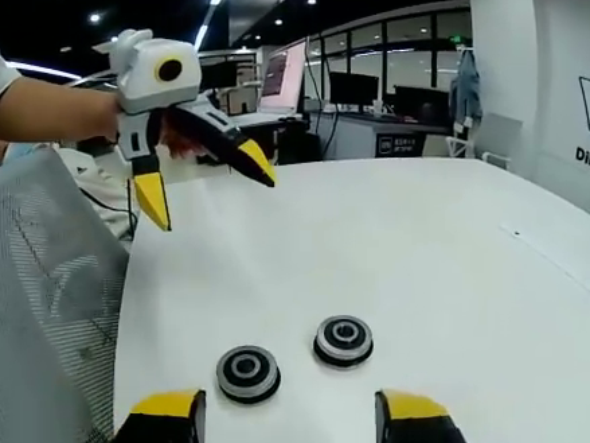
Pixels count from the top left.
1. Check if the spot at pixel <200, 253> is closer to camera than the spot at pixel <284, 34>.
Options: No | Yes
Yes
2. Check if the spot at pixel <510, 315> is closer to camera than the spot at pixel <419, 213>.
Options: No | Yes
Yes
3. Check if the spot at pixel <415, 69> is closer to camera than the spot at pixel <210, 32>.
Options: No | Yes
Yes
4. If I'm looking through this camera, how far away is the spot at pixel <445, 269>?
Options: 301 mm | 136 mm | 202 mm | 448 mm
301 mm
